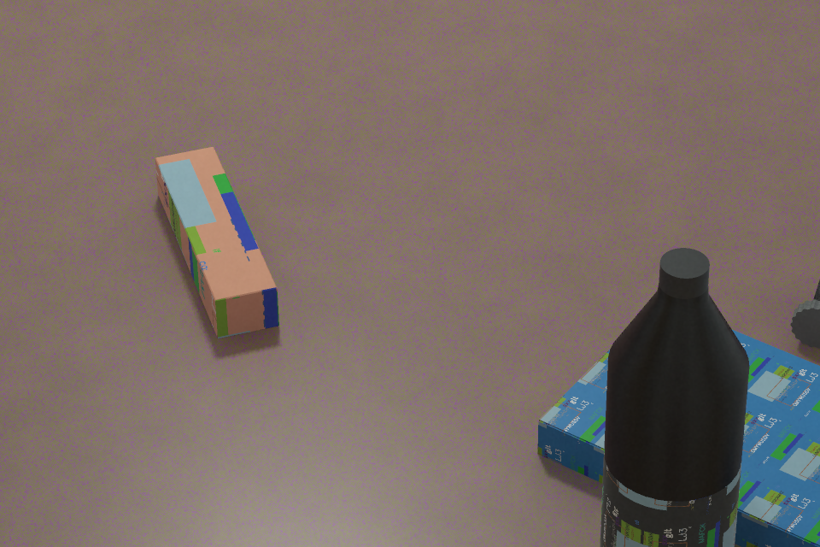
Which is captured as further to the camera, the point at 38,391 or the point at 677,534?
the point at 38,391

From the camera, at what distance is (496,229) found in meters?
2.219

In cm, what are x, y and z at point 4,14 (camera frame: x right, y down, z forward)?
(-36.2, -23.1, 247.5)

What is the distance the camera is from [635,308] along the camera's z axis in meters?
2.139

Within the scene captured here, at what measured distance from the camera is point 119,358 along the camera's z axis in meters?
2.099

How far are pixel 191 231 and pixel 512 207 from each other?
10.50 inches

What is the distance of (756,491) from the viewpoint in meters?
1.928

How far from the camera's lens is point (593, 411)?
1.995 meters

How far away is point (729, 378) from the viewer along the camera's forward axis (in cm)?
170.2

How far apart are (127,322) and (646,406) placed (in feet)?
1.853

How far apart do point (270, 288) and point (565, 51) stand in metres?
0.447

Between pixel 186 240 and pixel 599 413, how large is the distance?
14.84 inches

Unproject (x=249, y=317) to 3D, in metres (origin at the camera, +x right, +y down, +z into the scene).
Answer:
(-0.122, 0.034, 2.112)

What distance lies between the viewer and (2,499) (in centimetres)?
197.8

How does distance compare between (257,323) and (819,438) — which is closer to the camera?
(819,438)

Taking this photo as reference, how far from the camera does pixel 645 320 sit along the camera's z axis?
1.700 meters

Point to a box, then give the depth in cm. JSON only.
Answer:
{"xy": [217, 243], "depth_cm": 214.7}

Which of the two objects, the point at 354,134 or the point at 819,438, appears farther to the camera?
the point at 354,134
